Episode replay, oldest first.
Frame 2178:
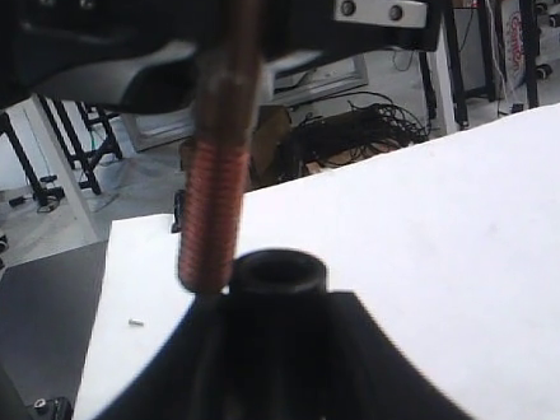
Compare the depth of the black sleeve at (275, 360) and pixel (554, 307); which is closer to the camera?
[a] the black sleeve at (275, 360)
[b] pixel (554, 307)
a
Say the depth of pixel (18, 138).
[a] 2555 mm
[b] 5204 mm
a
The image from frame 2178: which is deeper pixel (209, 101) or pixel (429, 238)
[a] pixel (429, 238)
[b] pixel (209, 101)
a
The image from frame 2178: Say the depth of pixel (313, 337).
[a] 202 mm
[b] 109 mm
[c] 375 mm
b
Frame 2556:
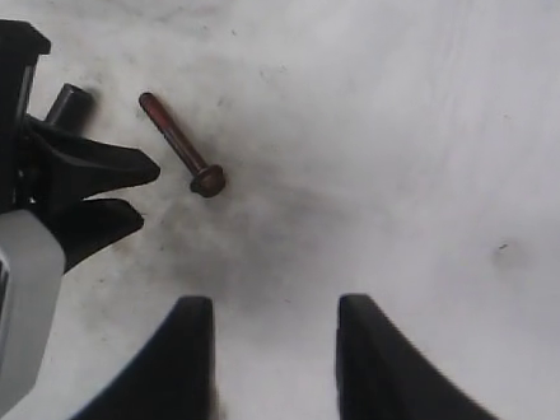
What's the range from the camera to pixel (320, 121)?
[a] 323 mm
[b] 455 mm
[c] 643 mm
a
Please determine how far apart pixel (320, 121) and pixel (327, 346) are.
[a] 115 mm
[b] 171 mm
a
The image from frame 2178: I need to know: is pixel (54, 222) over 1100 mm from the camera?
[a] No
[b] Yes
b
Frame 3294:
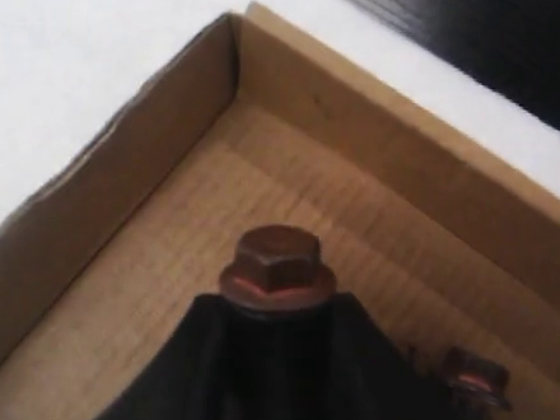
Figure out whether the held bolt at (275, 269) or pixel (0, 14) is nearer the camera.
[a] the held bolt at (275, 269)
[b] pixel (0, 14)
a
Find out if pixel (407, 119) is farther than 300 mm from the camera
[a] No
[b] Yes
a
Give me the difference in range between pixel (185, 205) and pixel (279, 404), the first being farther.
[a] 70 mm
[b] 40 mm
a
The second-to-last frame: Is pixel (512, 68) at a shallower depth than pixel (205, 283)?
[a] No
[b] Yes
b
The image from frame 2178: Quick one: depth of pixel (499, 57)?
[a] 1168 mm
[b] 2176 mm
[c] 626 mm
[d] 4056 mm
b
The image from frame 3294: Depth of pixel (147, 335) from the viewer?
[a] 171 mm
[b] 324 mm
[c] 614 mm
a
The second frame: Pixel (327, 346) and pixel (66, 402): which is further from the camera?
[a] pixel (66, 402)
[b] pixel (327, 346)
a
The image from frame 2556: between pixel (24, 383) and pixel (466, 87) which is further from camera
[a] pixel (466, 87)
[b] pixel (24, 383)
a
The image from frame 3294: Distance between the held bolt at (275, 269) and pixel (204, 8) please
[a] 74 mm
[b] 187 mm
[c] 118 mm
c
